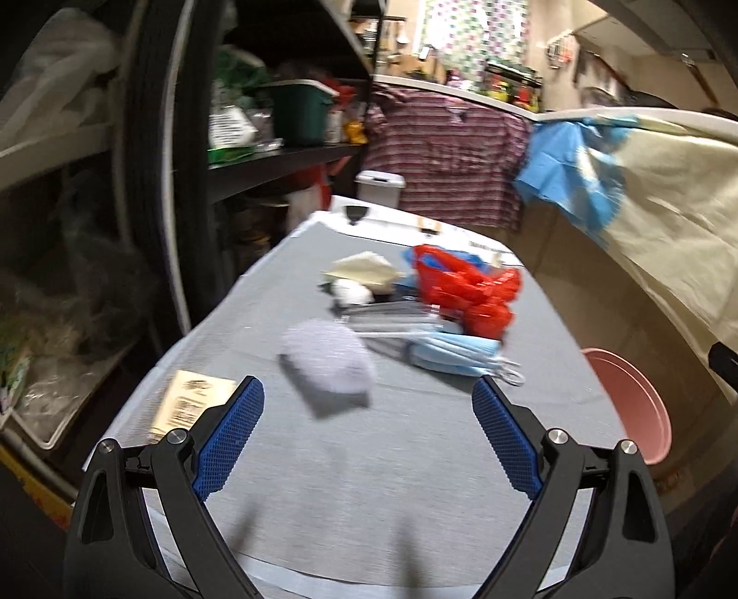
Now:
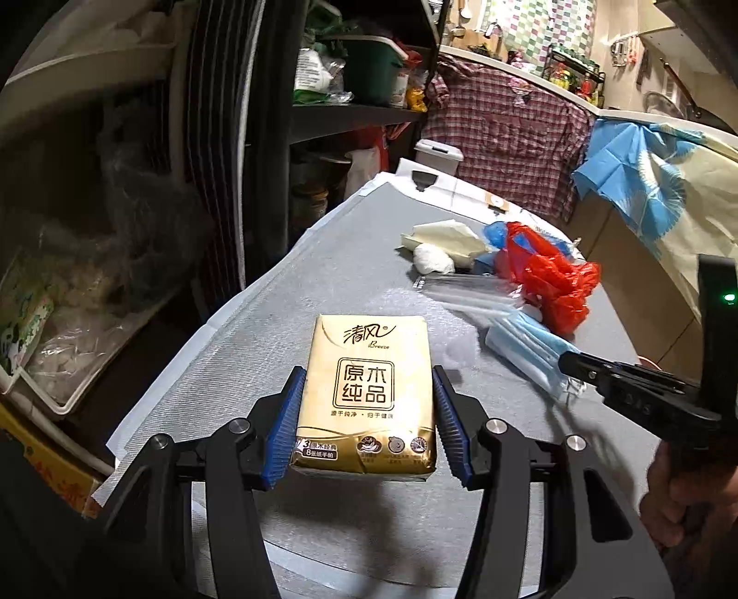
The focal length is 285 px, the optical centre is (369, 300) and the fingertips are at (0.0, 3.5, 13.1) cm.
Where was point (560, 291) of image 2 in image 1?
[472, 303]
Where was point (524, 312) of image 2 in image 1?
[443, 328]
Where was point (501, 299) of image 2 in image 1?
[418, 320]
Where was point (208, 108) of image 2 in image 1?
[142, 178]
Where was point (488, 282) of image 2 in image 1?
[406, 306]
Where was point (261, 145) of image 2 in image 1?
[189, 207]
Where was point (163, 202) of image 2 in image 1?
[115, 263]
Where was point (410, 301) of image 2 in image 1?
[328, 334]
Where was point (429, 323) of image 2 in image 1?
[345, 353]
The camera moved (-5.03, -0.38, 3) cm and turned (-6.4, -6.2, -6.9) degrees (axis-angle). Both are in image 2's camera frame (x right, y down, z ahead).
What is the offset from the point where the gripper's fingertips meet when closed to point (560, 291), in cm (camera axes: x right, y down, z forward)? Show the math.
In image 1: (472, 303)
Lens distortion: too large to triangulate
Depth by eye ≈ 23.3 cm
Right of the camera ≈ 18.7 cm
Down from the camera ≈ -0.8 cm
Offset = (right, down, depth) - fingertips = (18.7, -0.8, 23.3) - (0.0, 3.5, 13.1) = (18.7, -4.3, 10.2) cm
Would the fingertips close on that exact spot? no
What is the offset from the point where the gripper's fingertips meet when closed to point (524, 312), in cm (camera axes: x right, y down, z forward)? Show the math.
In image 1: (443, 328)
Lens distortion: too large to triangulate
Depth by eye ≈ 23.3 cm
Right of the camera ≈ 14.1 cm
Down from the camera ≈ 1.1 cm
Offset = (right, down, depth) - fingertips = (14.1, 1.1, 23.3) - (0.0, 3.5, 13.1) = (14.1, -2.4, 10.2) cm
Would the fingertips close on that exact spot? no
